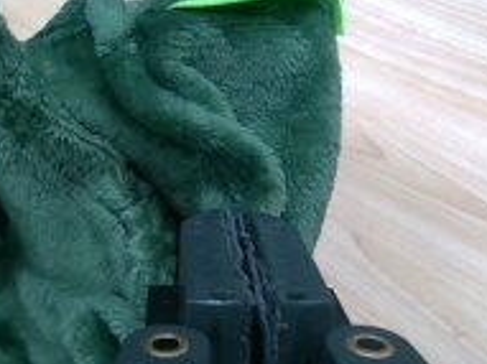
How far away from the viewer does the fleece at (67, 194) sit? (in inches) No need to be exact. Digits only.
5
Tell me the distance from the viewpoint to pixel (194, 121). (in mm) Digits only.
113
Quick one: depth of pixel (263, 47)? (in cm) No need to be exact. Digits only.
13
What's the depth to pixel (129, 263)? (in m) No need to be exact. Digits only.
0.12
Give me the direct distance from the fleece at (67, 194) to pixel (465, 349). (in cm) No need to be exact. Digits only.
16
